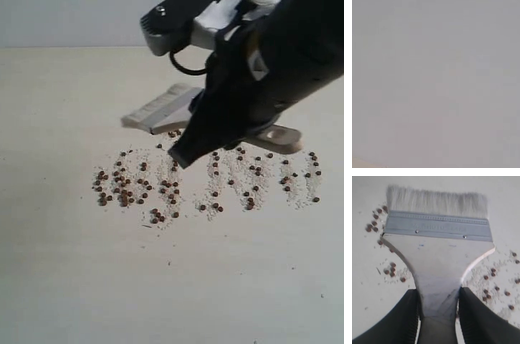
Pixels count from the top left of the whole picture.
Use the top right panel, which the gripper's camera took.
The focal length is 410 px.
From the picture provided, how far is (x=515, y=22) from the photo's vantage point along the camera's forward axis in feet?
1.98

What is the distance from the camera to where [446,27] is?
2.056ft

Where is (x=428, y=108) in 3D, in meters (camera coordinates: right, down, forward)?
(-0.012, 0.040, 0.669)

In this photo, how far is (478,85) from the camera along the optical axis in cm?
64.1

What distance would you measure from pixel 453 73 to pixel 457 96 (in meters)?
0.04

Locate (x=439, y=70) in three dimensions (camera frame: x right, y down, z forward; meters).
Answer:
(0.005, -0.021, 0.648)

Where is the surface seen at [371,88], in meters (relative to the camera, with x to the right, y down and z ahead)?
(-0.106, 0.007, 0.683)

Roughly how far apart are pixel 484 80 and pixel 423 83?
0.319 feet

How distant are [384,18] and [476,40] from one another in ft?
0.48

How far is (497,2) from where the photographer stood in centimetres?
60.1

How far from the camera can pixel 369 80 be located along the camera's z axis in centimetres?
68.0

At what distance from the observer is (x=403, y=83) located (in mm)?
667

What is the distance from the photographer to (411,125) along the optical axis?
0.68 metres

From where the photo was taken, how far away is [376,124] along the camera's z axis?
2.293 feet

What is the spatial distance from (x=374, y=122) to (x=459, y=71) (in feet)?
0.57

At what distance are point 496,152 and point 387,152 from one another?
18.5 centimetres

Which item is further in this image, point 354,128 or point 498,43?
point 354,128

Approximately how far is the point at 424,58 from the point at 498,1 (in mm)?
140

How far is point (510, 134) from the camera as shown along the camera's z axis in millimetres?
651
